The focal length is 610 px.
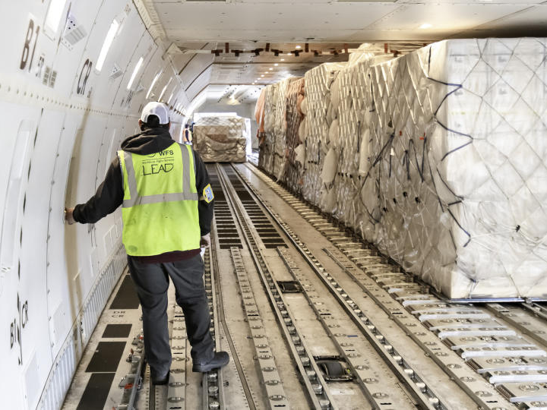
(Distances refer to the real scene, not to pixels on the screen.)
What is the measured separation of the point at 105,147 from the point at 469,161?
334cm

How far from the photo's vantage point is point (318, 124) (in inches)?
432

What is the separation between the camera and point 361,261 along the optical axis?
295 inches

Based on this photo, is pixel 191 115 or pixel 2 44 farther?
pixel 191 115

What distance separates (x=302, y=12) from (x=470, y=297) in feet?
10.6

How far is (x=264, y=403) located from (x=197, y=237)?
114cm

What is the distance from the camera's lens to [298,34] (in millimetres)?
7673

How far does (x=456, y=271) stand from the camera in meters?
5.56

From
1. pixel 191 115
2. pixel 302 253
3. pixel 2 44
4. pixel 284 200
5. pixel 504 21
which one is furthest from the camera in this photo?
pixel 191 115

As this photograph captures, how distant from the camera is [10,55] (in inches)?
96.7

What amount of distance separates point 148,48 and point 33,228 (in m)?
3.93

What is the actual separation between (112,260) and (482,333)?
3687 millimetres

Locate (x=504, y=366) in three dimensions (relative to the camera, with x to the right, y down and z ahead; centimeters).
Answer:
(163, 114, 425)

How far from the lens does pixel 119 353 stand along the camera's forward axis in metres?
4.61

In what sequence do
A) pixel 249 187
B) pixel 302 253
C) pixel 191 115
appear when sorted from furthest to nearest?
1. pixel 191 115
2. pixel 249 187
3. pixel 302 253

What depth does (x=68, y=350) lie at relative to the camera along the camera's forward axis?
4.14 metres

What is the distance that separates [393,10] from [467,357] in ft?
11.3

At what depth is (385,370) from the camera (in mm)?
4315

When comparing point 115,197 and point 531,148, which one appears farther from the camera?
point 531,148

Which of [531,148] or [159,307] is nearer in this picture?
[159,307]

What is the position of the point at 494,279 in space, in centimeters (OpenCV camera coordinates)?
(205, 69, 558)

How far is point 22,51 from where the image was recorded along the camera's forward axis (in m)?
2.59

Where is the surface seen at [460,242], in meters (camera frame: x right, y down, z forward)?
(1.70, 0.34, 5.50)
